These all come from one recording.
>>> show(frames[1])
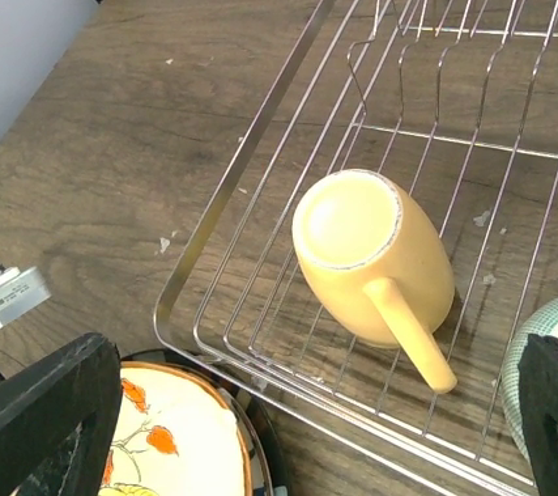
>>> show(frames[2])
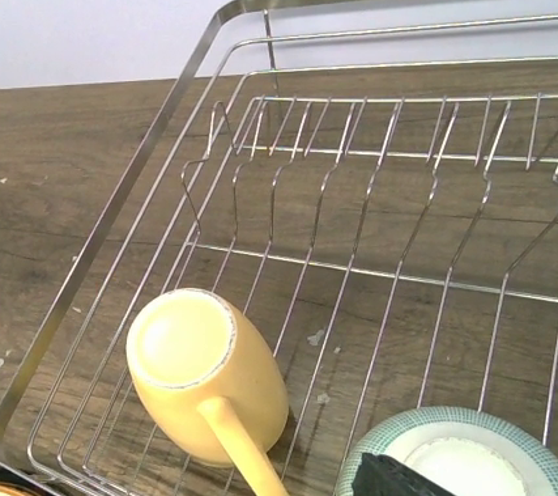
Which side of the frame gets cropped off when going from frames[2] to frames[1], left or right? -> right
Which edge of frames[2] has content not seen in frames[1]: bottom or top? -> top
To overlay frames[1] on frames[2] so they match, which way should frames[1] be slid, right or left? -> left
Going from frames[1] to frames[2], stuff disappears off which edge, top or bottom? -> bottom
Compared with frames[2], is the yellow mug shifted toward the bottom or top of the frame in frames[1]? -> top
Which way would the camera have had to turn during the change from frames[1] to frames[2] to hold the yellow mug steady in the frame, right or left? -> left
